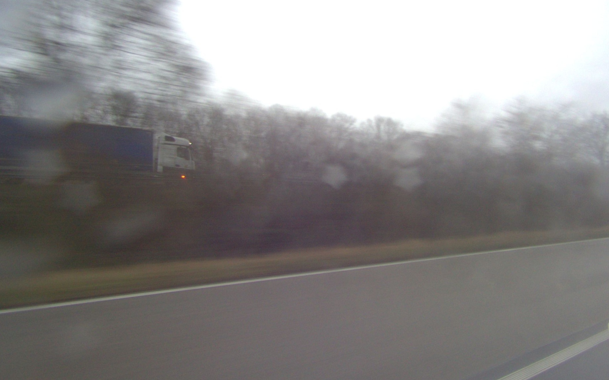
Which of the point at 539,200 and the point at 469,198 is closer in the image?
the point at 469,198

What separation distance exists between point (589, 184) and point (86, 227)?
29393 millimetres

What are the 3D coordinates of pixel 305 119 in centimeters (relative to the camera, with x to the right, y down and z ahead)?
(3, -267, 1288)

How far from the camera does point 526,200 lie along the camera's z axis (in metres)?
18.5

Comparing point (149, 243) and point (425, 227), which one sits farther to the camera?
point (425, 227)

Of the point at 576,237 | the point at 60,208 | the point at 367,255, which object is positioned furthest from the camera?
the point at 576,237

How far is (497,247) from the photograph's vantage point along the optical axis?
30.2ft

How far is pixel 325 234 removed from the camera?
1118cm

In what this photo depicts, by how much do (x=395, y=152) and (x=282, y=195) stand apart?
564cm

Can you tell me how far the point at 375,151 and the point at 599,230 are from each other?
10.6 metres

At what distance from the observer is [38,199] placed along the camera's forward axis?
28.5 feet

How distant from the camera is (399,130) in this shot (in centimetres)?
1459

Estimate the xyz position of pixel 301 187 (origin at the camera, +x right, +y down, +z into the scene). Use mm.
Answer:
(-122, -68, 11427)

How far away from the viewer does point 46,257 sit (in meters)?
7.80

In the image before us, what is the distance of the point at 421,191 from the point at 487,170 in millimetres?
6849

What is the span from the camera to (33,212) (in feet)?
29.7

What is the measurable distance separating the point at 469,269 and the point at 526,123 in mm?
15873

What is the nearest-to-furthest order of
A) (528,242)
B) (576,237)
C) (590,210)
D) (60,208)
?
(60,208) → (528,242) → (576,237) → (590,210)

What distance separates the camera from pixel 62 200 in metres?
9.05

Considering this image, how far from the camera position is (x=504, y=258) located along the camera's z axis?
25.0 feet

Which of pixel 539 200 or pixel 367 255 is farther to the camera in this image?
pixel 539 200

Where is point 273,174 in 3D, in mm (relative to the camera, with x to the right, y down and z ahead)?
(-1088, -502, 11308)

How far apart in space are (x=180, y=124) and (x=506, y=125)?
18.2 metres
